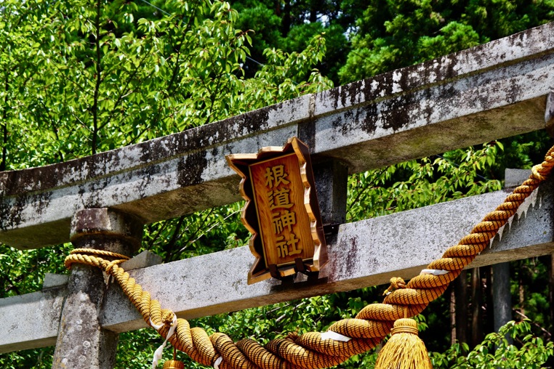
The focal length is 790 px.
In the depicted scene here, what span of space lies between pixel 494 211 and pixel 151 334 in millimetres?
5215

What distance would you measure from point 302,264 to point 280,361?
1.59ft

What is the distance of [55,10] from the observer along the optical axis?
27.7 ft

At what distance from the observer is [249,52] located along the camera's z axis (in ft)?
28.1

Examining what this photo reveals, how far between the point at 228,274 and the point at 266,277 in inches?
12.8

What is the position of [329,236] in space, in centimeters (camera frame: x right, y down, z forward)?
(27, 26, 397)

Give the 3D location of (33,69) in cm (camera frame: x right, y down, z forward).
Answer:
(-246, -116, 800)

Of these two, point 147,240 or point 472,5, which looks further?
point 472,5

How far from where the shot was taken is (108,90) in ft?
26.5

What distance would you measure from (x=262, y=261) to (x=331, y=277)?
38 cm

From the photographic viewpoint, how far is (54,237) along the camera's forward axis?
5.21 m

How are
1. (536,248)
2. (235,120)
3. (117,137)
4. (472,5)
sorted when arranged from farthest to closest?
(472,5), (117,137), (235,120), (536,248)

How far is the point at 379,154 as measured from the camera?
407 centimetres

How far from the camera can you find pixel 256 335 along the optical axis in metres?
7.61

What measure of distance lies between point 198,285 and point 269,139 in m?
0.88

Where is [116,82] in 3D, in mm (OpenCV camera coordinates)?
(-1661, -1059, 8209)

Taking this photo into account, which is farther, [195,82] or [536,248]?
[195,82]

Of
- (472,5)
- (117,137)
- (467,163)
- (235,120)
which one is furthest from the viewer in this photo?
(472,5)

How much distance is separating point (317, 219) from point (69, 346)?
1.71 metres

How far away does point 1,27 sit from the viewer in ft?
24.6

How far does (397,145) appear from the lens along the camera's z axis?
3957 millimetres

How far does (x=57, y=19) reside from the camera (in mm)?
8565

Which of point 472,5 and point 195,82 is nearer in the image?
point 195,82
